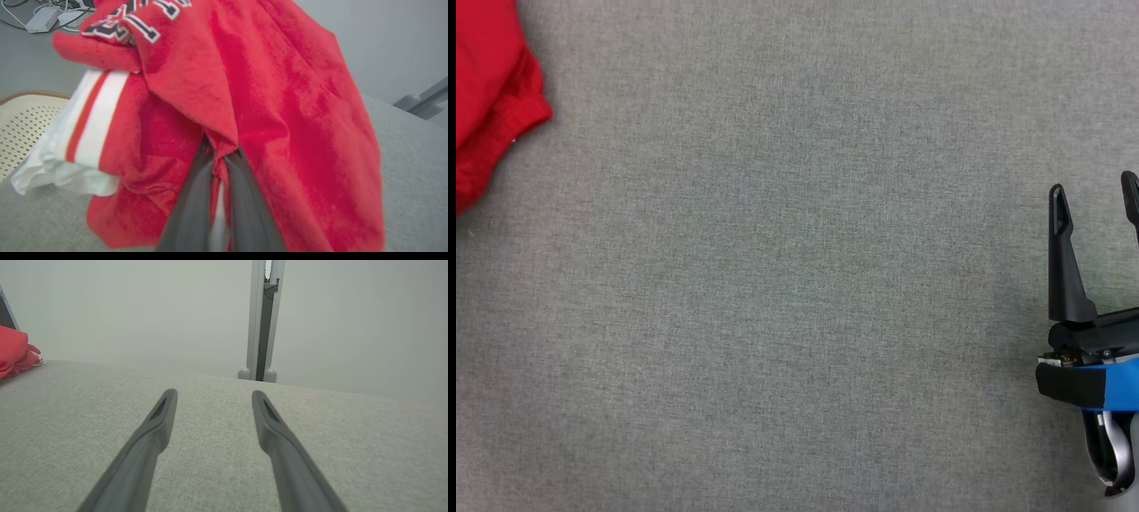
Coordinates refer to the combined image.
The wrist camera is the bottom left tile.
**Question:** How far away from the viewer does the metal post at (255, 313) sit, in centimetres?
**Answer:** 54.3cm

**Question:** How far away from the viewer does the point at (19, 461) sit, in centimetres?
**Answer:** 15.0cm

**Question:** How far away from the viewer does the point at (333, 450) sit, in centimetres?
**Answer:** 16.8cm

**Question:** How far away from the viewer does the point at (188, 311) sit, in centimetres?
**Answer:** 57.5cm

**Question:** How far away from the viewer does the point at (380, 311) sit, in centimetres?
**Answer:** 47.3cm

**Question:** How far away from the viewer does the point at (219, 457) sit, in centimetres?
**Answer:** 15.9cm

